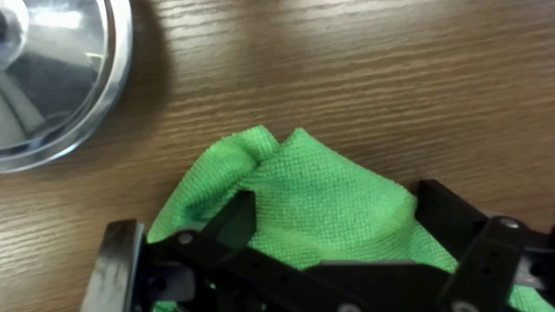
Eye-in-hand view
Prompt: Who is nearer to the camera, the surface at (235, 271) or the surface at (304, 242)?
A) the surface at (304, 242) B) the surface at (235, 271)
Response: B

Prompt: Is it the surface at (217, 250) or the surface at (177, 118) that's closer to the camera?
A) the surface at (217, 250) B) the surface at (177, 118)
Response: A

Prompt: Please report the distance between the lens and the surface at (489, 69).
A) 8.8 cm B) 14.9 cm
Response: B

